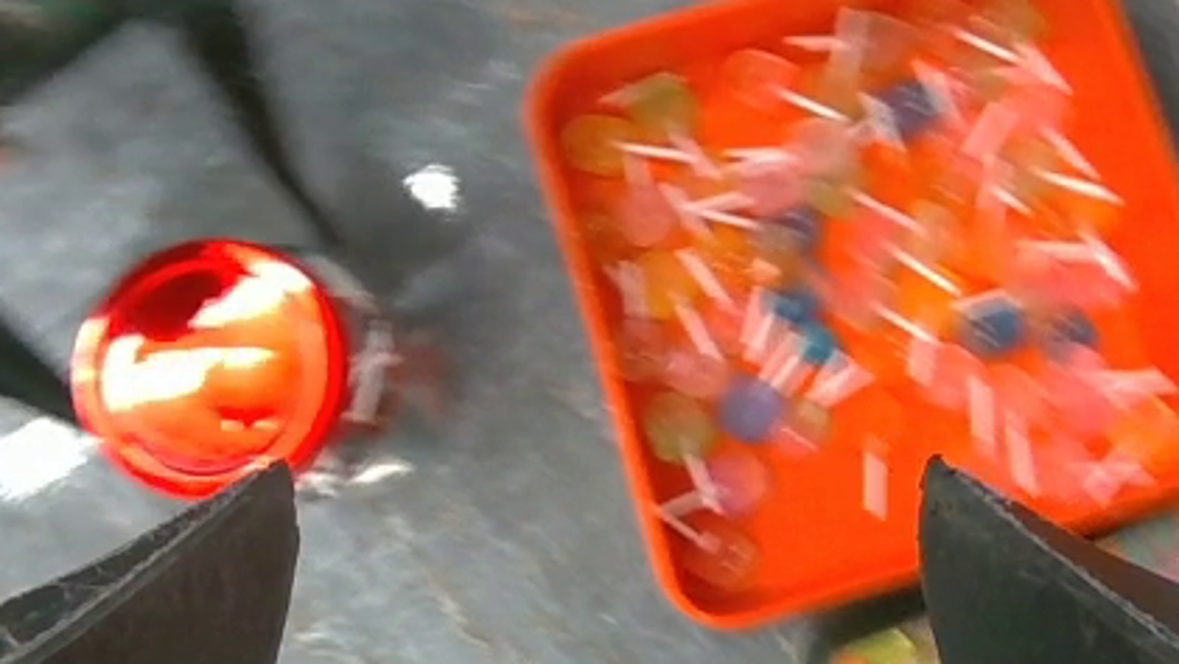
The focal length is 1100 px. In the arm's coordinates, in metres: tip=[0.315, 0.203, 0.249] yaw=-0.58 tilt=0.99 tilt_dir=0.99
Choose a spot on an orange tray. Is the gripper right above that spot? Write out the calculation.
Orange tray: at (827, 550)
Spot straight below the gripper: (612, 487)
Offset right in the image: about 0.074 m
Offset up in the image: about -0.021 m
Image right, in the arm's axes = (cos(yaw), sin(yaw)) = (cos(-0.58), sin(-0.58)) = (0.836, -0.548)
Image up, in the arm's axes = (-sin(yaw), cos(yaw)) = (0.548, 0.836)
Move = offset right * image right + offset up * image up = 0.074 * (0.836, -0.548) + (-0.021) * (0.548, 0.836) = (0.050, -0.058) m
Goal = tip + move = (0.315, 0.203) + (0.050, -0.058) = (0.365, 0.145) m
Length of the move = sqrt(0.050^2 + (-0.058)^2) = 0.077 m
Lined up (within 0.02 m)? 0.077 >= 0.02, so no
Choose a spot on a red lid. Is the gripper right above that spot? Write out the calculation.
Red lid: at (211, 368)
Spot straight below the gripper: (612, 487)
Offset right in the image: about -0.094 m
Offset up in the image: about 0.029 m
Image right, in the arm's axes = (cos(yaw), sin(yaw)) = (cos(-0.58), sin(-0.58)) = (0.836, -0.548)
Image up, in the arm's axes = (-sin(yaw), cos(yaw)) = (0.548, 0.836)
Move = offset right * image right + offset up * image up = -0.094 * (0.836, -0.548) + 0.029 * (0.548, 0.836) = (-0.063, 0.076) m
Goal = tip + move = (0.315, 0.203) + (-0.063, 0.076) = (0.252, 0.279) m
Length of the move = sqrt((-0.063)^2 + 0.076^2) = 0.099 m
Lined up (within 0.02 m)? 0.099 >= 0.02, so no
